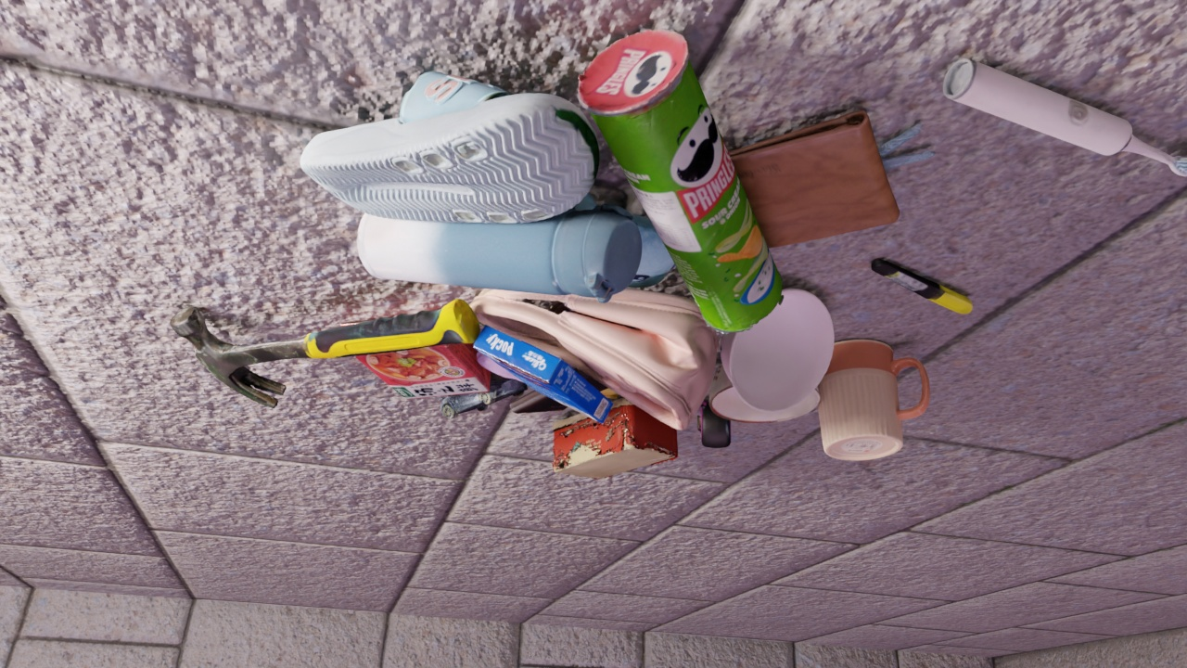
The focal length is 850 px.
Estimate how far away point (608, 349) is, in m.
0.741
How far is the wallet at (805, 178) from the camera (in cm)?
62.2
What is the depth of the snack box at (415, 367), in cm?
89.7
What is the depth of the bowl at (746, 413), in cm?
89.6
